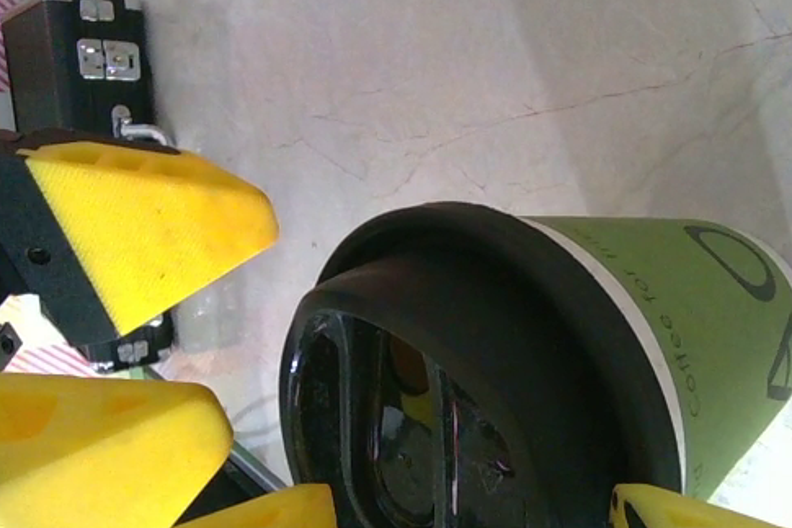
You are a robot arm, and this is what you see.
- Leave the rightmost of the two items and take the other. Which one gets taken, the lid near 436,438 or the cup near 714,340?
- the lid
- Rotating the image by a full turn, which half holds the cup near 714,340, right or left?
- right
